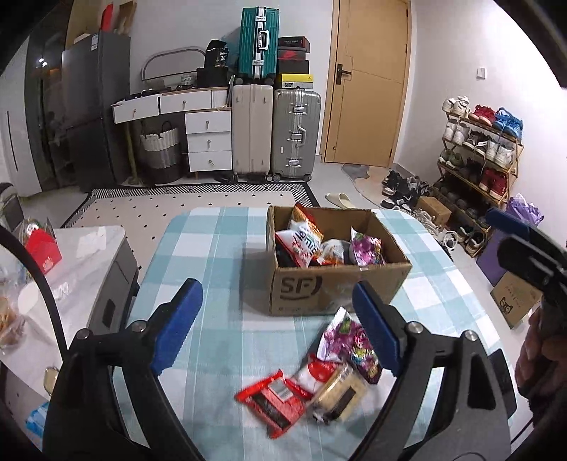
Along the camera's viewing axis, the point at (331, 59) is 1.79 m out.
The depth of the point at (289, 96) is 1.59 m.
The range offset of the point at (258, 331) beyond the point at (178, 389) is 0.11 m.
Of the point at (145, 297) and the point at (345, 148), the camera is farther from the point at (345, 148).
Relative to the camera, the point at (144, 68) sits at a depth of 1.43 m.
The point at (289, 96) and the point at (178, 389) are 1.89 m apart.
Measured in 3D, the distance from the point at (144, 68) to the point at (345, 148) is 2.39 m.
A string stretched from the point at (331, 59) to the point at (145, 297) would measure 2.51 m.
